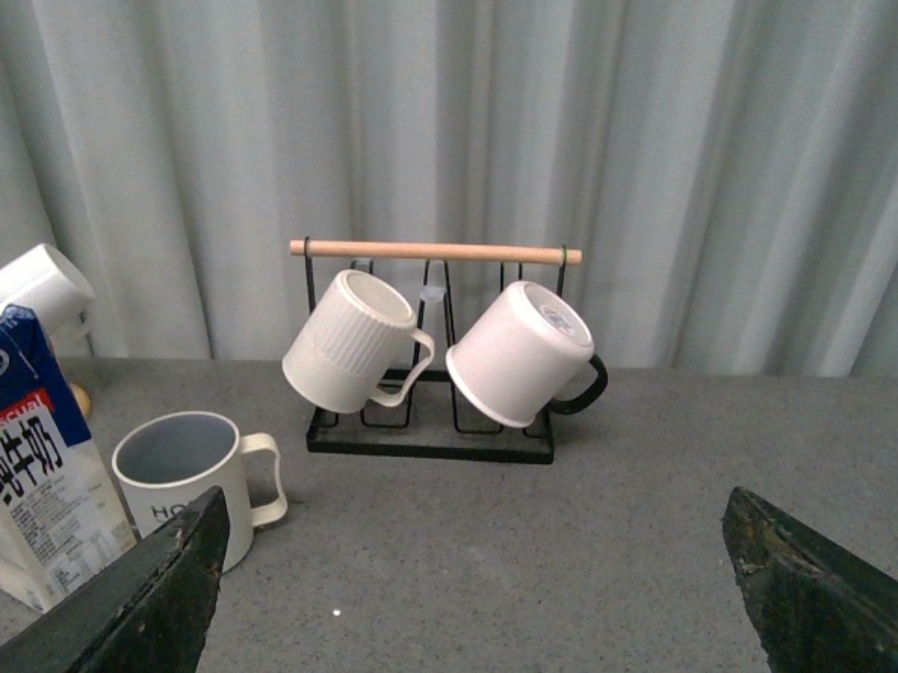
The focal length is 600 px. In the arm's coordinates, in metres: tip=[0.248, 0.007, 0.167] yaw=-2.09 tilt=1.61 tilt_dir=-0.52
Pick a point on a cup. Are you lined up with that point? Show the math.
Cup: at (180, 454)
Where the gripper would land, going straight down: below the picture
Error right in the picture ≈ -0.190 m
Error up in the picture ≈ 0.286 m
Picture right, in the arm's axes = (cos(yaw), sin(yaw)) = (cos(-2.09), sin(-2.09)) = (-0.496, -0.868)
Picture up, in the arm's axes = (-sin(yaw), cos(yaw)) = (0.868, -0.496)
Move = error right · picture right + error up · picture up = -0.190 · (-0.496, -0.868) + 0.286 · (0.868, -0.496) = (0.342, 0.023) m
Target = tip + move = (0.248, 0.007) + (0.342, 0.023) = (0.590, 0.030) m
Length of the move = √(0.342² + 0.023²) = 0.343 m
Lined up (within 0.02 m)? 0.343 ≥ 0.02, so no
